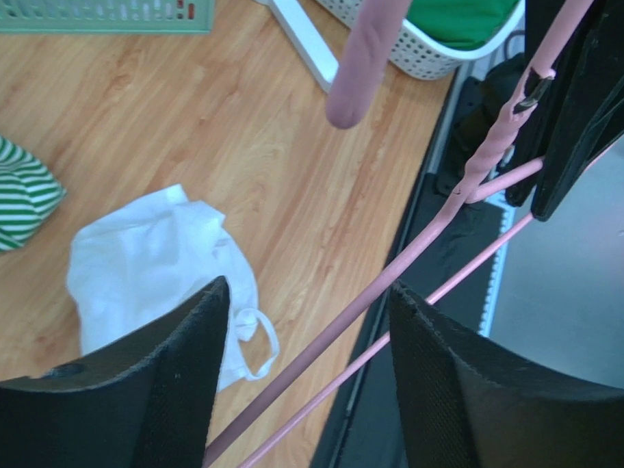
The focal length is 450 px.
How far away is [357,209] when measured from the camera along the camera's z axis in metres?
0.53

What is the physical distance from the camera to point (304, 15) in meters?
0.57

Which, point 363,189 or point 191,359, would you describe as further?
point 363,189

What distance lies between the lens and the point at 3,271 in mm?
409

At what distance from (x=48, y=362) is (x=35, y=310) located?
0.163 ft

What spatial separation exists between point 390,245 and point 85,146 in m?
0.35

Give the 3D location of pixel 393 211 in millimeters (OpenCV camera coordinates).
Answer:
(100, -28, 543)

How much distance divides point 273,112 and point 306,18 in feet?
0.45

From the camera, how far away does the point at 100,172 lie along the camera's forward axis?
1.510 feet

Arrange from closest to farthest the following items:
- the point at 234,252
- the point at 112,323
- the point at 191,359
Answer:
1. the point at 191,359
2. the point at 112,323
3. the point at 234,252

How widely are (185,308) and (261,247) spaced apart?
36.9 cm

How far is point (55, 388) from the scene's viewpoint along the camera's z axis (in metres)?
0.06

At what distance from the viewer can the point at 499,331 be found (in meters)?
0.53

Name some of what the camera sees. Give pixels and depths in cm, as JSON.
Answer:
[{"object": "desk", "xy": [174, 118], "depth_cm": 50.0}]

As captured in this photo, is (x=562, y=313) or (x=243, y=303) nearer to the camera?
(x=243, y=303)

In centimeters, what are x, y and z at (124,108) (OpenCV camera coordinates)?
(-20.6, -13.9, 48.7)

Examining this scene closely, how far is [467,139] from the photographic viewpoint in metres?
0.56

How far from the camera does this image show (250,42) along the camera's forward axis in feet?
1.83
